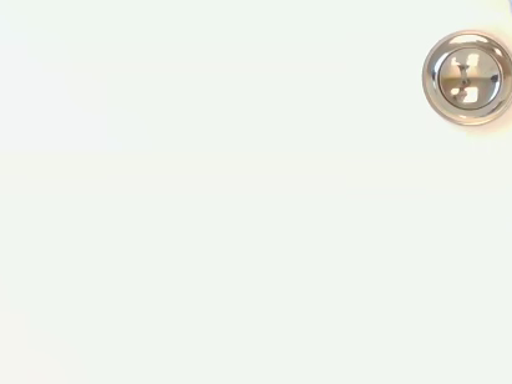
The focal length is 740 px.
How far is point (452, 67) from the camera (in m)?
0.463
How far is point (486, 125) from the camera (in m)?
0.464
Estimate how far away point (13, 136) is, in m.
0.468
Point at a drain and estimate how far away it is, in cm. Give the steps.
Position in the image: (470, 77)
Edges: (469, 33), (469, 124)
Apparent size = 124 - 33 = 91 px
Physical size ≈ 5.7 cm
Depth = focal length · physical size / apparent size = 740 · 5.7 / 91 = 46.4 cm
